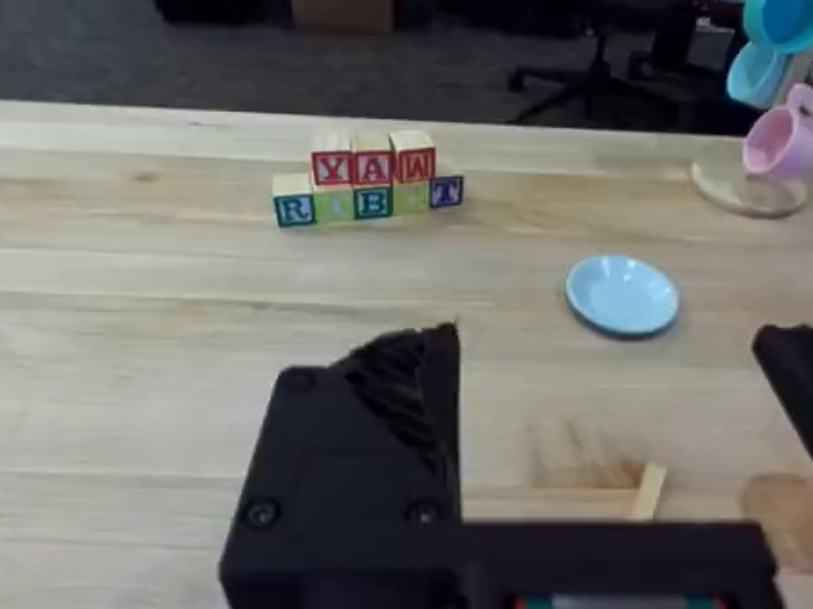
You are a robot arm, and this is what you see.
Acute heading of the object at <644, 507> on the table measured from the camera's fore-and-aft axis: 31 degrees
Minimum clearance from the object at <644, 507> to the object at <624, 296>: 102 millimetres
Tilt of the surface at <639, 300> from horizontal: 6 degrees
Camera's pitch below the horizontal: 44 degrees
